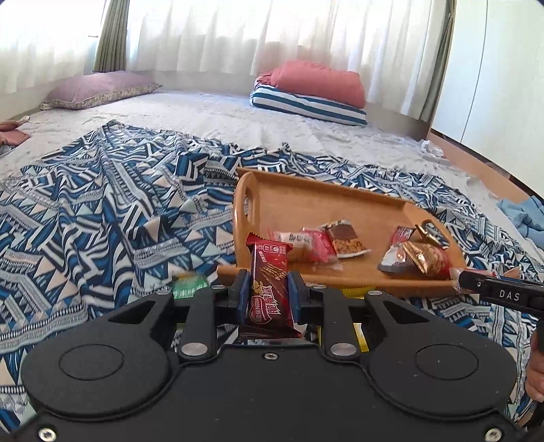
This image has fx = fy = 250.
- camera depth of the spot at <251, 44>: 134 centimetres
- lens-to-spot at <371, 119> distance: 159 centimetres
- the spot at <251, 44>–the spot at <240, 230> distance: 152 centimetres
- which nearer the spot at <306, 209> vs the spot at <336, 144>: The spot at <306, 209>
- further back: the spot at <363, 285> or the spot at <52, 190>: The spot at <52, 190>
